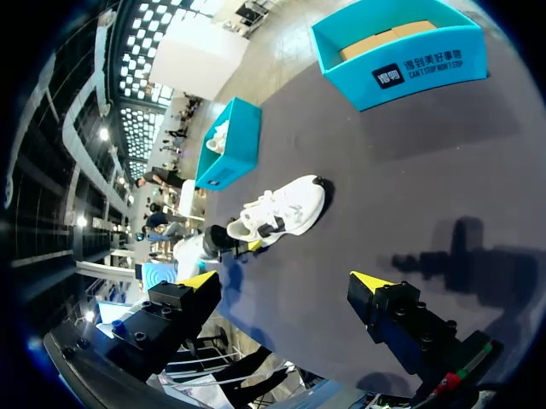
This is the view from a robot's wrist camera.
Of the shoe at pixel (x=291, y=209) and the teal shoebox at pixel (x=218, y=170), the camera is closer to the shoe.
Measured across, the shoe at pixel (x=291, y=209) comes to 4.4 in.
